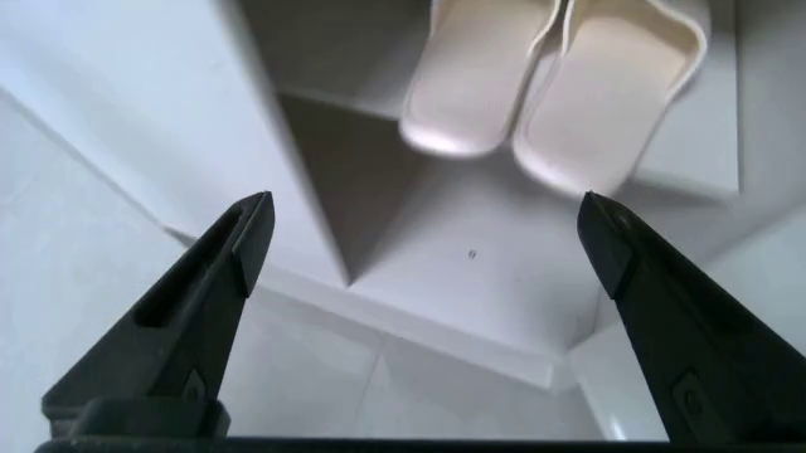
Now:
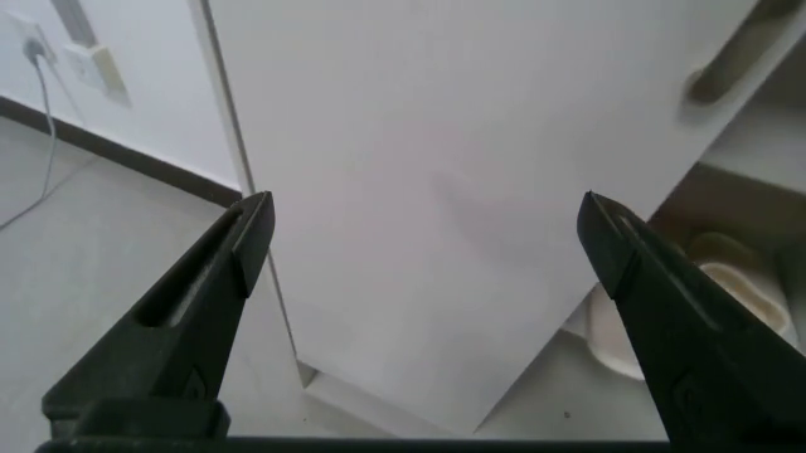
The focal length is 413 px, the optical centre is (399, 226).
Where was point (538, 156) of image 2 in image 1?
out of view
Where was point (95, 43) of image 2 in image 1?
out of view
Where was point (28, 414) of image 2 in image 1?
out of view
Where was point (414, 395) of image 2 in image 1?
hidden
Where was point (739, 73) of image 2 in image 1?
out of view
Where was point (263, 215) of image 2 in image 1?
on the gripper
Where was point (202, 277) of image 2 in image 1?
on the gripper
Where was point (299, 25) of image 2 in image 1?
out of view
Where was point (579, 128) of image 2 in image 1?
out of view
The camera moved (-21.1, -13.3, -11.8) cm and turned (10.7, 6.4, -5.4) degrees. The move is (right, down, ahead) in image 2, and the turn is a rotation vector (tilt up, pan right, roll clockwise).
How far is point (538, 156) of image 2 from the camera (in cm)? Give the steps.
In image 1: out of view, so can't triangulate
Depth by eye ≈ 22.0 cm
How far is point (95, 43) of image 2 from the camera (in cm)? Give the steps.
In image 1: out of view, so can't triangulate
Depth by eye ≈ 73.7 cm
